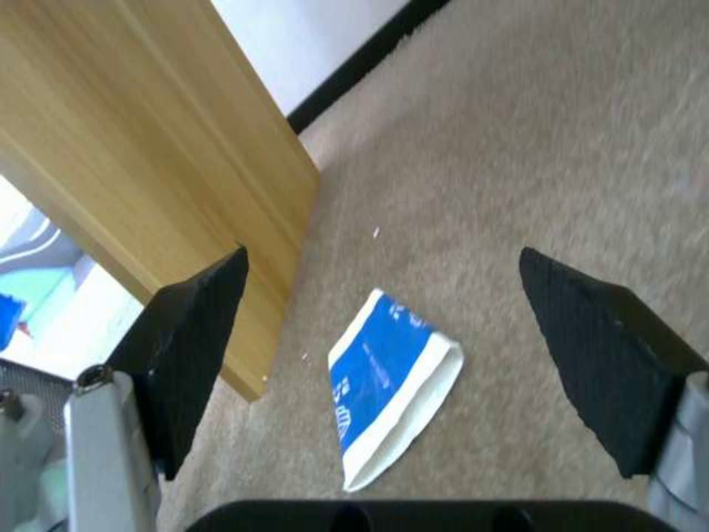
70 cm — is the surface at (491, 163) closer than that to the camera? Yep.
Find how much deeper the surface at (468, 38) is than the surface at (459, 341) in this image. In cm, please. About 29.1 cm.
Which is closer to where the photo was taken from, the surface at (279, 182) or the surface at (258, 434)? The surface at (258, 434).
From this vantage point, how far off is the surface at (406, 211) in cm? About 47.5 cm.
